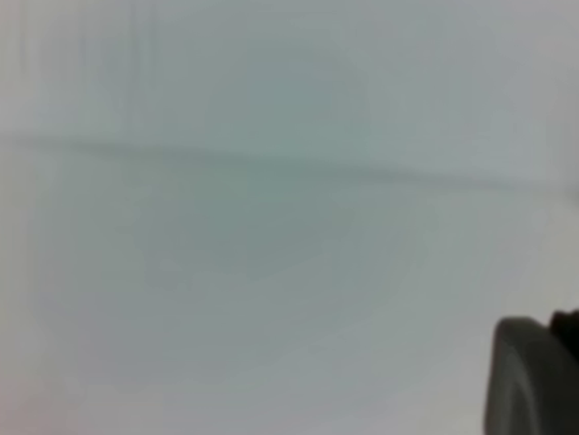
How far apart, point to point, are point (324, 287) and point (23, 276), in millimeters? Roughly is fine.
Looks like 204 mm.
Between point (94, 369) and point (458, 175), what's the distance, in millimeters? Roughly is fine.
422 mm
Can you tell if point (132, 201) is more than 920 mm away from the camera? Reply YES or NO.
NO
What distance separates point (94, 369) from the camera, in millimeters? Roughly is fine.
Roughly 451 mm from the viewpoint.
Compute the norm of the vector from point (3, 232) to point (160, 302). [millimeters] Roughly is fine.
145 mm
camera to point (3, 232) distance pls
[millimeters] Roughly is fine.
Around 577 mm.
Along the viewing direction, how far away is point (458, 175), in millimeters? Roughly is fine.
755 mm.
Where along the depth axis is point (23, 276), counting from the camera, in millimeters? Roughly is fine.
That's 527 mm.
